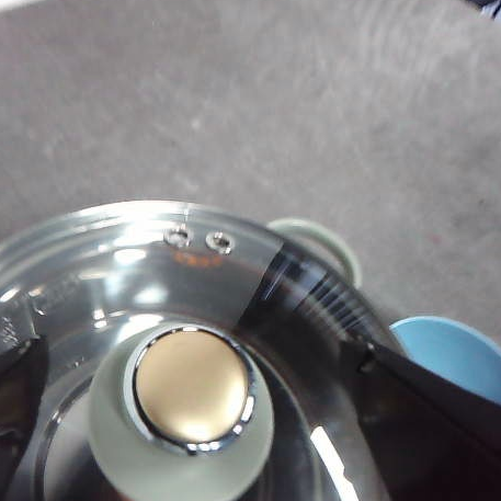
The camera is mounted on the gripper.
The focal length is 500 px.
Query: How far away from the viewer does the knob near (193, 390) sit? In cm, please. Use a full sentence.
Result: The camera sees the knob near (193, 390) at a depth of 17.4 cm.
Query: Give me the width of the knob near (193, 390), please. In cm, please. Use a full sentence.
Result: The estimated width of the knob near (193, 390) is 4.0 cm.
